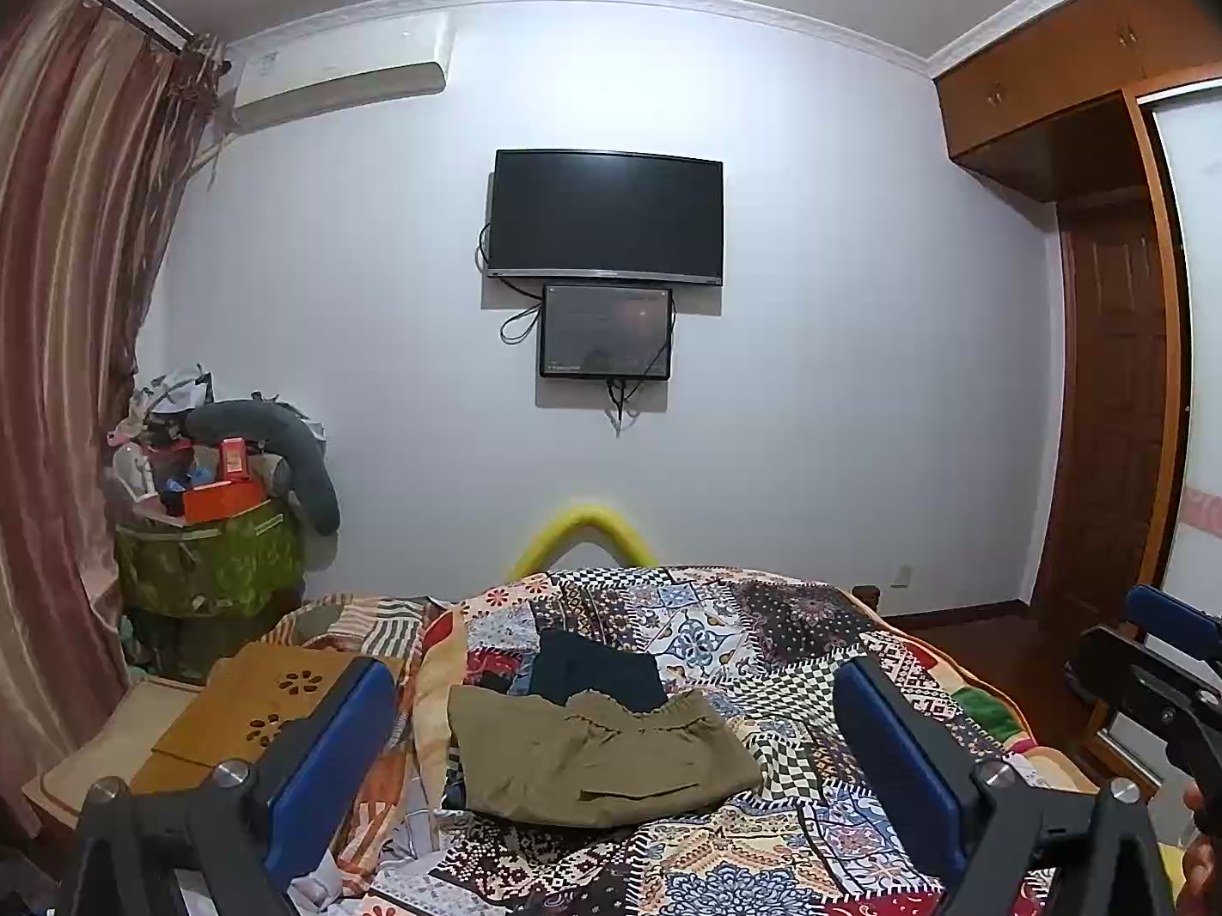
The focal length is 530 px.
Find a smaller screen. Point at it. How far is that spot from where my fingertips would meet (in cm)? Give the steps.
Where the fingertips would meet: pixel (613, 649), depth ≈ 13.1 cm
Smaller screen: pixel (606, 331), depth ≈ 152.5 cm
Ahead = object depth − fingertip depth = 152.5 − 13.1 = 139.4 cm
Right of the fingertips ≈ -2.4 cm
Down from the fingertips ≈ -57.6 cm
Distance = √(ahead² + right² + down²) = √(139.4² + (-2.4)² + (-57.6)²) = 150.9 cm
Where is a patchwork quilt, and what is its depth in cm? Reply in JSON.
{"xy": [724, 894], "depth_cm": 32.9}
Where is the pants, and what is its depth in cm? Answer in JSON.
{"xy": [598, 754], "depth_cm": 53.7}
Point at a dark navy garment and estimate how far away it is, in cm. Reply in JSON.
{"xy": [595, 668], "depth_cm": 72.1}
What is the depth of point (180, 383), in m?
1.31
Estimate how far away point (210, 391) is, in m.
1.42
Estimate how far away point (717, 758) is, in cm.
51.4
